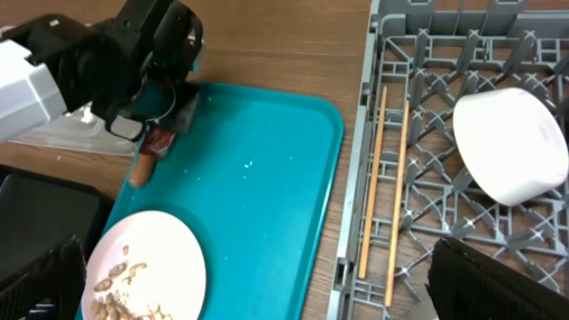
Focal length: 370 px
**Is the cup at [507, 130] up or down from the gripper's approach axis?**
down

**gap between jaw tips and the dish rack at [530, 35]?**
roughly 444 millimeters

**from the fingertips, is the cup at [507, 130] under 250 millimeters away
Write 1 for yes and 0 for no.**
0

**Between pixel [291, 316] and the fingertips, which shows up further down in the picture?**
pixel [291, 316]

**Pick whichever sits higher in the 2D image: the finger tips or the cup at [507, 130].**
the cup at [507, 130]

